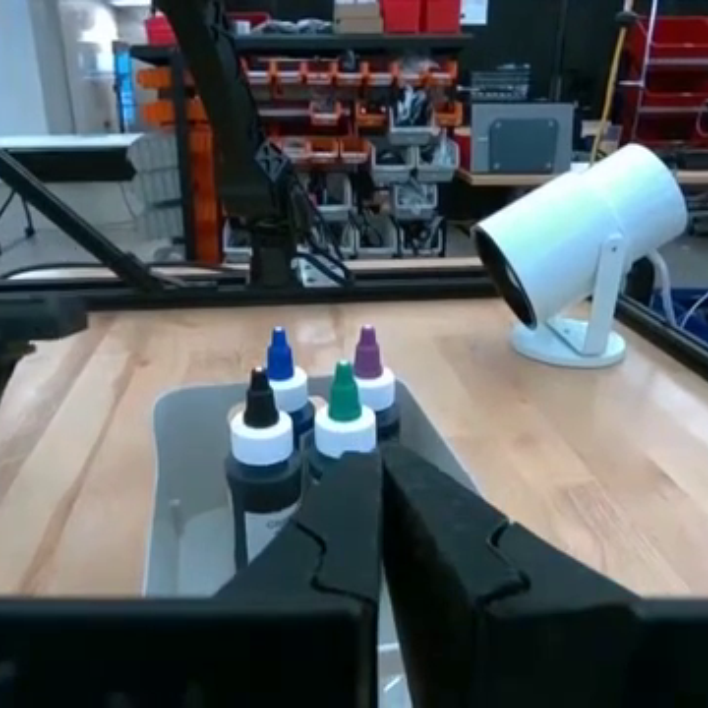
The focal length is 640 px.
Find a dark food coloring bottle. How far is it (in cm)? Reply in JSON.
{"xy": [262, 465], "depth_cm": 27.3}
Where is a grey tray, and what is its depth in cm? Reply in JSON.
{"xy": [191, 530], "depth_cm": 36.2}
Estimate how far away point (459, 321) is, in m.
0.670
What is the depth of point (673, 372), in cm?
55.1
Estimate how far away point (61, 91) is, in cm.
423.2
